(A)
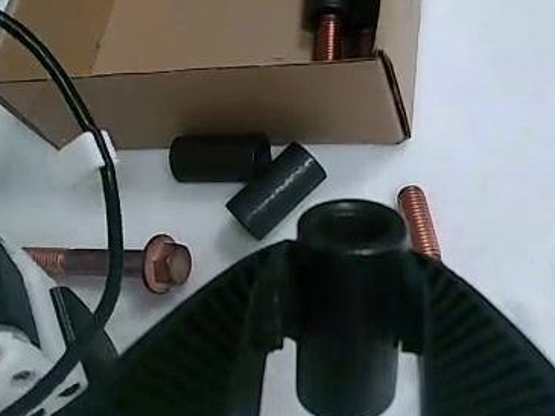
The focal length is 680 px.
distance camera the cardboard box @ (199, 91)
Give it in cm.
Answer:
24.2 cm
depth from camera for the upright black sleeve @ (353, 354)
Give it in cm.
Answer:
13.0 cm
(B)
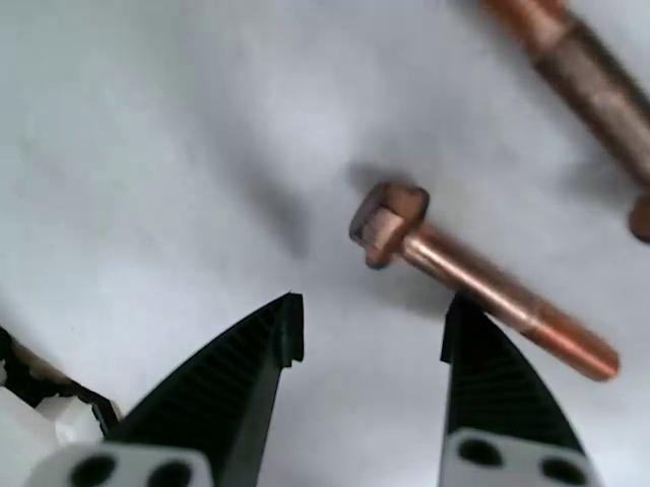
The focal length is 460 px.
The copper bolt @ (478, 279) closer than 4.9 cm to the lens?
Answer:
No
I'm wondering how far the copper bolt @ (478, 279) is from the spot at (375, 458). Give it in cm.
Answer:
10.6 cm
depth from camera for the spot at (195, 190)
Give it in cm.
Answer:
13.0 cm
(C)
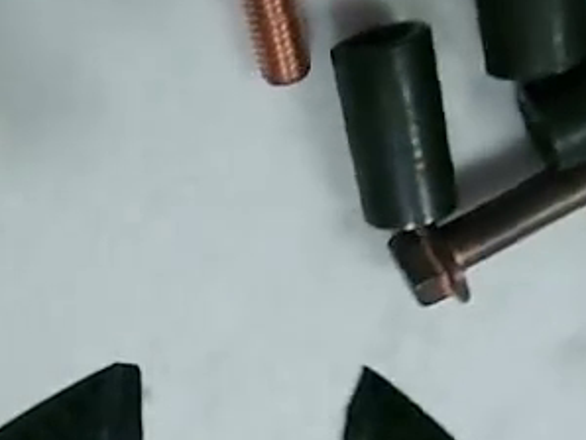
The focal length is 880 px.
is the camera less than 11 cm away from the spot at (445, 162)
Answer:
No
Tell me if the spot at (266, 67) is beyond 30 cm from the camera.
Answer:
No
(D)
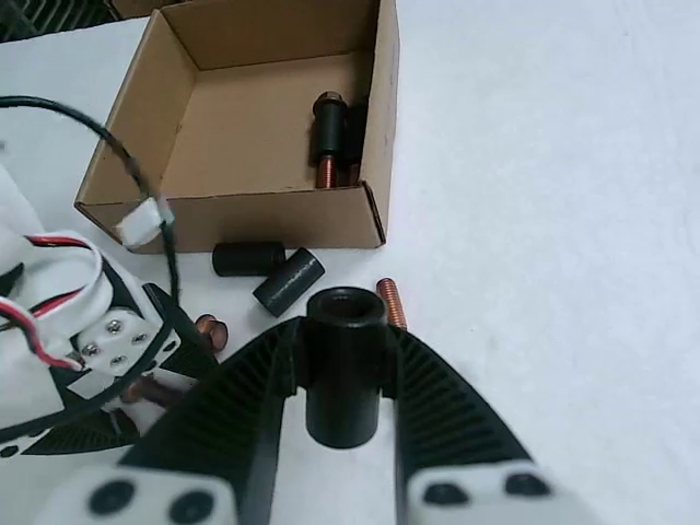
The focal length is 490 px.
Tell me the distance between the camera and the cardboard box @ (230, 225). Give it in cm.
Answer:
25.1 cm
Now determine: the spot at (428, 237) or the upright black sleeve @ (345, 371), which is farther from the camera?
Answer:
The spot at (428, 237)
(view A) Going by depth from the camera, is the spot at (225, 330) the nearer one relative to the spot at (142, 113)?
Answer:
Yes
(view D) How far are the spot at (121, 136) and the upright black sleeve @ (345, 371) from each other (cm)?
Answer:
22.4 cm
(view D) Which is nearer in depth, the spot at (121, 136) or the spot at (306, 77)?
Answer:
The spot at (121, 136)
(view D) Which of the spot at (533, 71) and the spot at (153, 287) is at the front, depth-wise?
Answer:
The spot at (153, 287)
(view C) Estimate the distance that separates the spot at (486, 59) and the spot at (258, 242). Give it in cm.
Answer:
5.5 cm
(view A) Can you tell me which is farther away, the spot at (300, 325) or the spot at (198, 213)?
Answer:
The spot at (198, 213)
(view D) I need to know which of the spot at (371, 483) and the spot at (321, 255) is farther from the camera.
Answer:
The spot at (321, 255)
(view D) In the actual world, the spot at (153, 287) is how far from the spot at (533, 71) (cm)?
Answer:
24.2 cm
